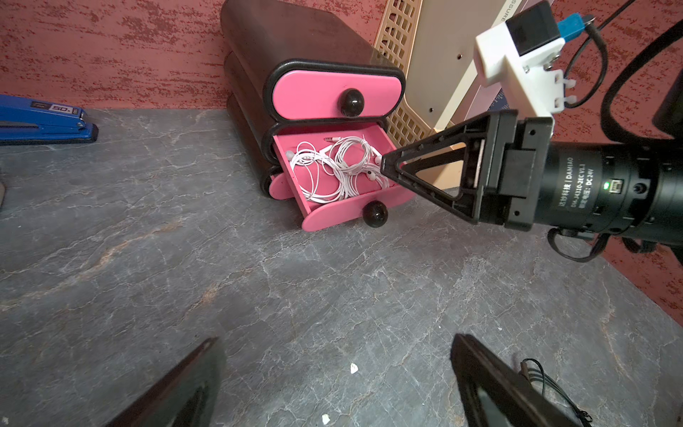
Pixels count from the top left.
[request] Which way should you move, and how far in each direction, so you point directly at the top drawer at (x=332, y=92)?
[reply] Needs 0.3 in to the left and 3.1 in up to point at the top drawer at (x=332, y=92).
[request] How deep is the top drawer at (x=332, y=92) relative to the fingertips, in the gripper's pointing direction?
[reply] 9.1 in more.
